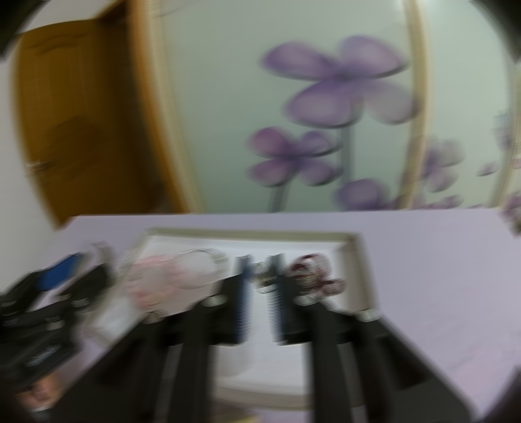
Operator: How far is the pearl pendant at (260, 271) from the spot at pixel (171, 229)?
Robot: approx 20.5 cm
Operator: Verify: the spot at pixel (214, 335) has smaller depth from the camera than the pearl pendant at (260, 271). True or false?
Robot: True.
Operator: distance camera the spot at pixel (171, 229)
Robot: Maybe 27.5 cm.
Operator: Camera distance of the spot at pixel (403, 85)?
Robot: The camera is 39.0 cm from the spot at pixel (403, 85).
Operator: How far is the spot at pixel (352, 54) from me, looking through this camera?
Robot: The camera is 37.4 cm from the spot at pixel (352, 54).
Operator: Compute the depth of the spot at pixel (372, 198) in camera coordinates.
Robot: It's 63.6 cm away.
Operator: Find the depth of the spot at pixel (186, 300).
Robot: Roughly 19.9 cm.
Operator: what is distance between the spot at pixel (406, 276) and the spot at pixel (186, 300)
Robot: Just about 25.8 cm.
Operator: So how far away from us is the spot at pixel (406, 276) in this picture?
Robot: The spot at pixel (406, 276) sits about 18.3 cm away.
